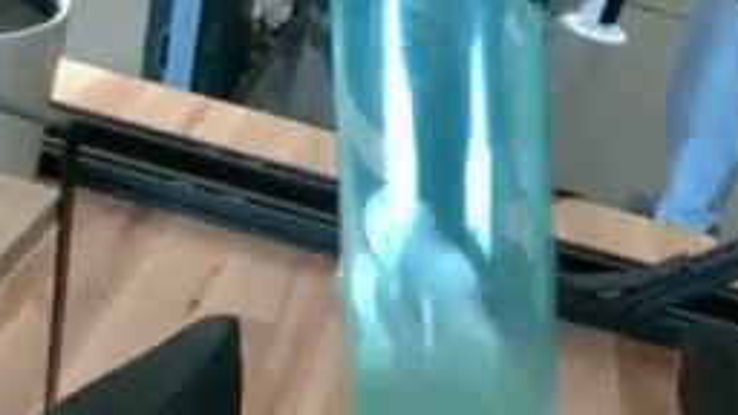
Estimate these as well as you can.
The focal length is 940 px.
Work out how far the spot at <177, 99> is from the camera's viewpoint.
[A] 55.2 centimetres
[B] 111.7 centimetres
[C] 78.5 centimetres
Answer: [C] 78.5 centimetres
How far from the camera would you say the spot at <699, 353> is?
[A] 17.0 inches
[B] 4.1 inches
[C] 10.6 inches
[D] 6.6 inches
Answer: [B] 4.1 inches
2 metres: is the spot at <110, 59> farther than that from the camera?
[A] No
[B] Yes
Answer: [B] Yes
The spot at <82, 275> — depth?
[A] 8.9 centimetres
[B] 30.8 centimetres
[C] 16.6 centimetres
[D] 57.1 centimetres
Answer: [D] 57.1 centimetres
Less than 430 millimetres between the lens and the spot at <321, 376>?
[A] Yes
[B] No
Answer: [B] No
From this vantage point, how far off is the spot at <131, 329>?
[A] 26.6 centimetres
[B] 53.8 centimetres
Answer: [B] 53.8 centimetres
